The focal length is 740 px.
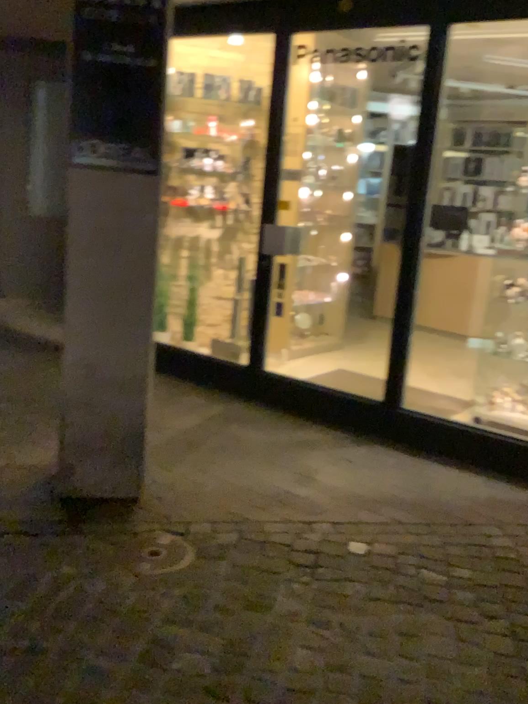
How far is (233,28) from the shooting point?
4.34 m

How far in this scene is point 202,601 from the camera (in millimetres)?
2415

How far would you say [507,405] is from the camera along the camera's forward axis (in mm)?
4419

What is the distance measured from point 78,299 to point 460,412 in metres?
2.23

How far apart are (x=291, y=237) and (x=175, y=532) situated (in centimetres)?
217

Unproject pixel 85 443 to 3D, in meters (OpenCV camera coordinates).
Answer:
(-0.74, 0.38, 3.08)

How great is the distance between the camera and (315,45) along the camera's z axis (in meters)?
4.14

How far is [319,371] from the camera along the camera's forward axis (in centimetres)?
454

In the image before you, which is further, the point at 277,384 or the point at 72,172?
the point at 277,384

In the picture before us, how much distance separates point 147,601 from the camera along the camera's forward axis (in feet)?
7.84

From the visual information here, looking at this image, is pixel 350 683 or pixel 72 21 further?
pixel 72 21

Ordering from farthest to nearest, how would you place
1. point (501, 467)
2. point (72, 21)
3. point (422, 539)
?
point (501, 467) > point (422, 539) > point (72, 21)

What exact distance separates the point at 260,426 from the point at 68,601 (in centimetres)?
187

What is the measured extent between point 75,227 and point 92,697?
1.70 m

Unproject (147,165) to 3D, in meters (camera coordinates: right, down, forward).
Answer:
(-0.45, -0.73, 2.85)

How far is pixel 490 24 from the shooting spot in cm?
370

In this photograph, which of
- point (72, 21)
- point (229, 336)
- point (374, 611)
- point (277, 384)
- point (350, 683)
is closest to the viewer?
point (350, 683)

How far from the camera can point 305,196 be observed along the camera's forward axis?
438cm

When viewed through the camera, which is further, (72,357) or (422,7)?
(422,7)

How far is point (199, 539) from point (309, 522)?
1.55ft

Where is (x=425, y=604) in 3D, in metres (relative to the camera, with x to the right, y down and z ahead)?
(0.54, 0.85, 2.49)

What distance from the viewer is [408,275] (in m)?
3.95

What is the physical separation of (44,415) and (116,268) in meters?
1.36
